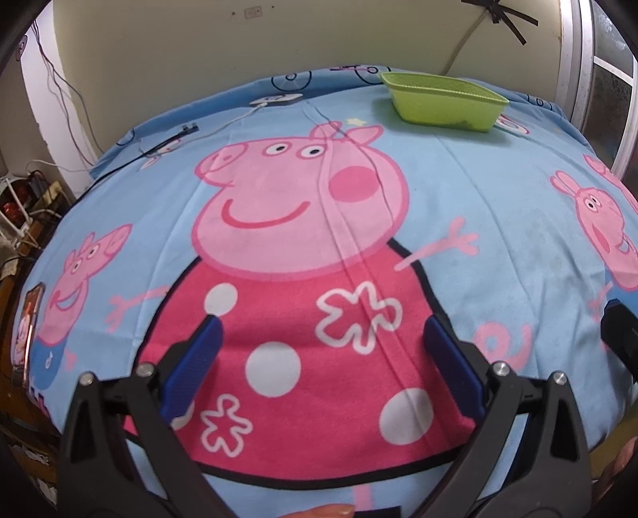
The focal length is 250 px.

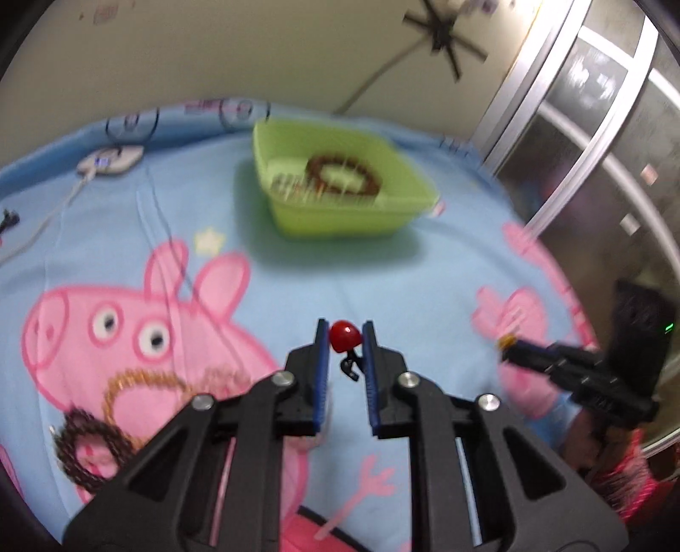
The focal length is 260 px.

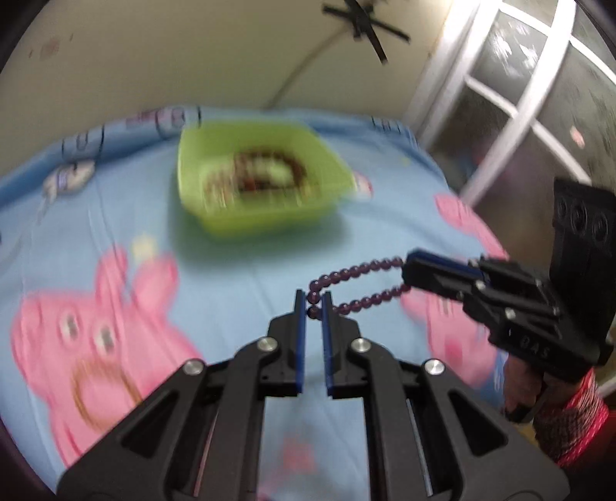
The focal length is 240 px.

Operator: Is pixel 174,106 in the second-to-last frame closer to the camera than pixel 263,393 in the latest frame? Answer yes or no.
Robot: No.
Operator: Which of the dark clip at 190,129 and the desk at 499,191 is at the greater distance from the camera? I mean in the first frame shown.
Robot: The dark clip.
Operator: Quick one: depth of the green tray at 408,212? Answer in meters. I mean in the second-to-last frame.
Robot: 0.23 m.
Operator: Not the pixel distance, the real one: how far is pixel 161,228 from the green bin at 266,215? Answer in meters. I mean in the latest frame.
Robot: 0.11 m.
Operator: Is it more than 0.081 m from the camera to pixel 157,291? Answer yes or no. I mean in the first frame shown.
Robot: Yes.
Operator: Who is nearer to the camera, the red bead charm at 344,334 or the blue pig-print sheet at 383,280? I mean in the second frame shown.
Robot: The red bead charm.
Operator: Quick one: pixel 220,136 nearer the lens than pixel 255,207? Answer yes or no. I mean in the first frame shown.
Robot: No.
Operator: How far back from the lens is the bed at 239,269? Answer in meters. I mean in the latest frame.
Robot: 0.20 m.
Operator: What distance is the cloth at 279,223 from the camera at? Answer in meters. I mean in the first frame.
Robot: 0.17 m.
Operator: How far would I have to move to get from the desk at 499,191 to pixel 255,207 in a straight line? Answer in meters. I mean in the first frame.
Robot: 0.21 m.
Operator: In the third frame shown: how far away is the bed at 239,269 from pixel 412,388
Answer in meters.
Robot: 0.17 m.
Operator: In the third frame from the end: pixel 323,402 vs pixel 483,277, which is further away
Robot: Pixel 483,277.
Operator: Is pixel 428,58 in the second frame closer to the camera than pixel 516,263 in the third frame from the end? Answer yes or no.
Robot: No.
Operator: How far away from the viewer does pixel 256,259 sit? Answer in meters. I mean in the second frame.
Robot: 0.20 m.
